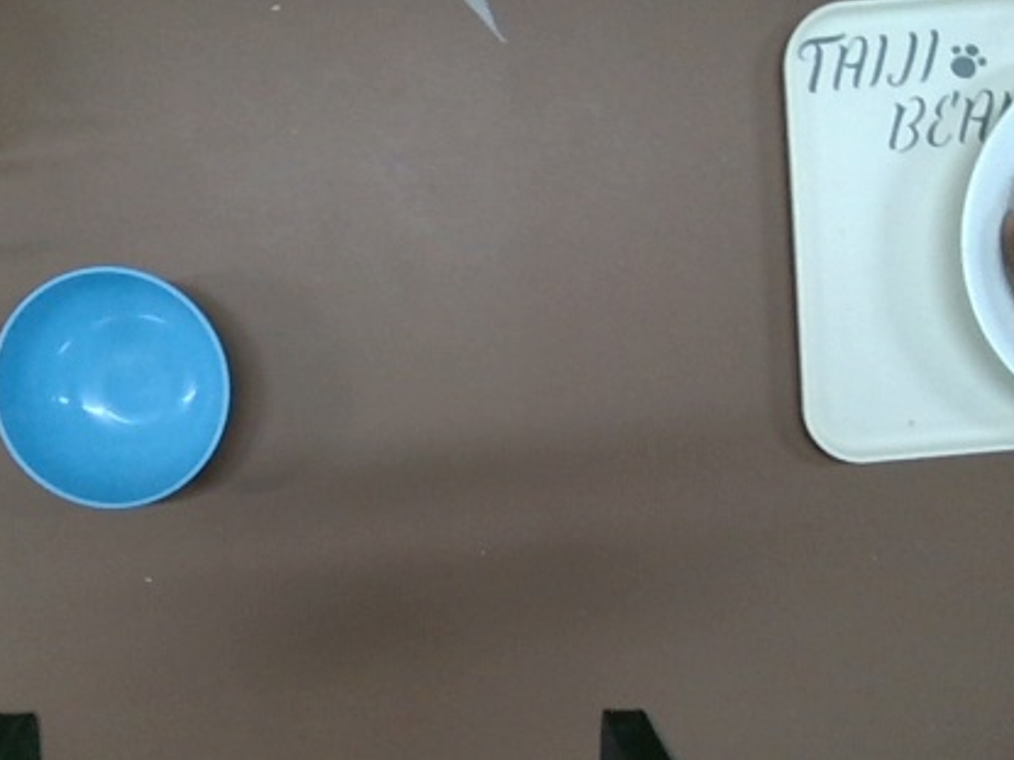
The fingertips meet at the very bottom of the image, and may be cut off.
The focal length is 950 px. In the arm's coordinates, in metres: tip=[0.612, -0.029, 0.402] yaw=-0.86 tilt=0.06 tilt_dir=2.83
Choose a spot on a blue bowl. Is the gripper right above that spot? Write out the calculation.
Blue bowl: at (108, 362)
Where the gripper would land: (402, 394)
Gap right in the image ~ -0.174 m
Gap up in the image ~ 0.023 m
Image right, in the arm's axes = (cos(yaw), sin(yaw)) = (cos(-0.86), sin(-0.86)) = (0.652, -0.758)
Image up, in the arm's axes = (-sin(yaw), cos(yaw)) = (0.758, 0.652)
Move = gap right * image right + gap up * image up = -0.174 * (0.652, -0.758) + 0.023 * (0.758, 0.652) = (-0.096, 0.147) m
New position = tip + move = (0.612, -0.029) + (-0.096, 0.147) = (0.516, 0.118) m
Distance to move = sqrt((-0.096)**2 + 0.147**2) = 0.176 m
Lined up (within 0.02 m)? 0.176 >= 0.02, so no
